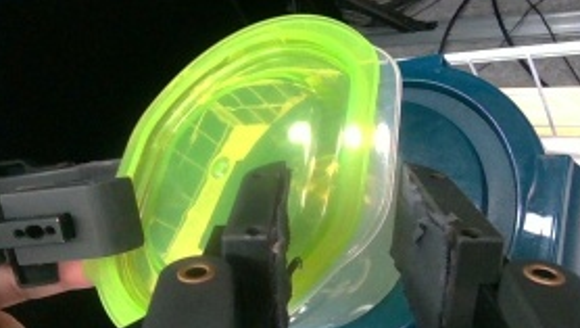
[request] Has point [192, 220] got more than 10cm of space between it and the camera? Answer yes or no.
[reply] Yes
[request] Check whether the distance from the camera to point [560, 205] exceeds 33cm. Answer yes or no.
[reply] No
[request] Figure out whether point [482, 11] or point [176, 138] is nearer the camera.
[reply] Point [176, 138]
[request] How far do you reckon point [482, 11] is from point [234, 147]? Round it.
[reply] About 160cm
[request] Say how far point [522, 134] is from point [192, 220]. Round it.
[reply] About 12cm
